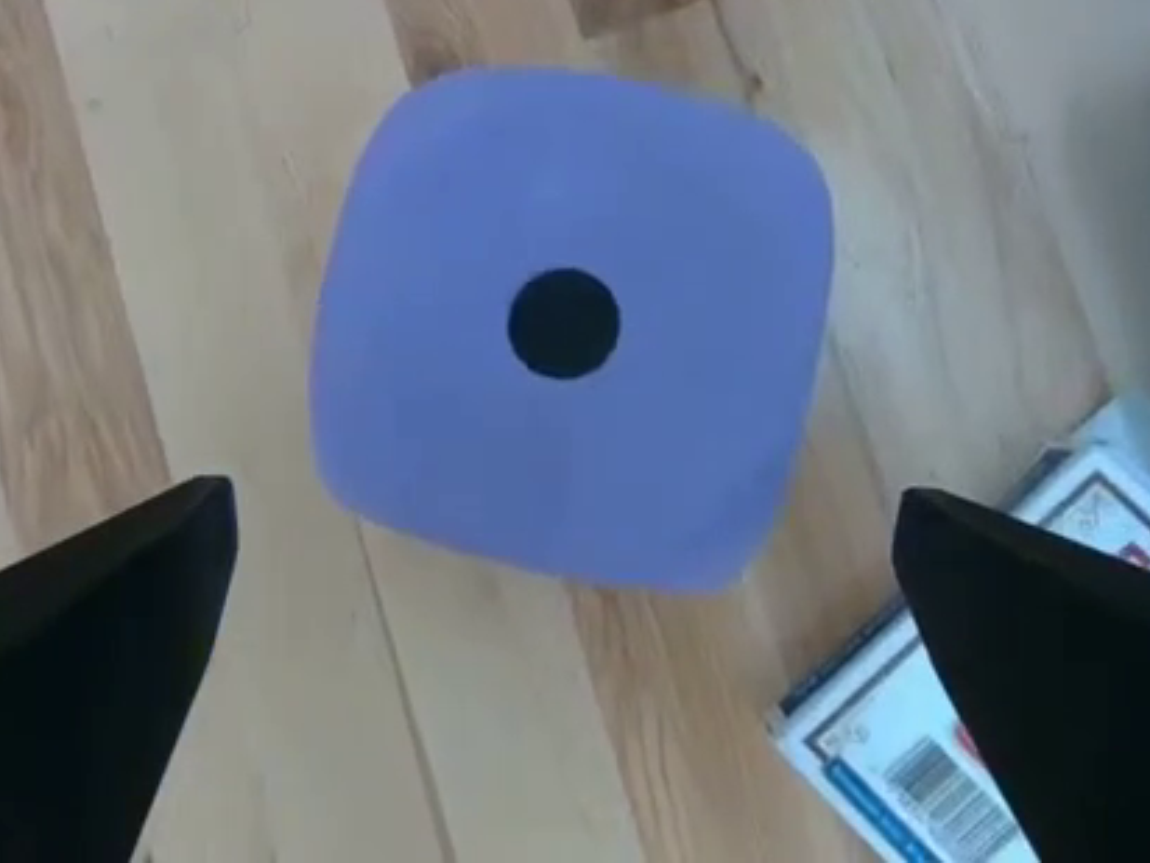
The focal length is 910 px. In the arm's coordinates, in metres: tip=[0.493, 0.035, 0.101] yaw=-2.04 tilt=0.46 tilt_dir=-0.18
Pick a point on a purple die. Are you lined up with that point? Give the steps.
Purple die: at (579, 277)
Spot straight below the gripper: (579, 503)
Gap right in the picture ≈ 0.000 m
Gap up in the picture ≈ 0.034 m
Picture right, in the arm's axes = (cos(yaw), sin(yaw)) = (cos(-2.04), sin(-2.04)) = (-0.452, -0.892)
Picture up, in the arm's axes = (-sin(yaw), cos(yaw)) = (0.892, -0.452)
Move = gap right * picture right + gap up * picture up = 0.000 * (-0.452, -0.892) + 0.034 * (0.892, -0.452) = (0.030, -0.015) m
New position = tip + move = (0.493, 0.035) + (0.030, -0.015) = (0.523, 0.020) m
Length of the move = sqrt(0.030^2 + (-0.015)^2) = 0.034 m
Lined up (within 0.02 m)? 0.034 >= 0.02, so no
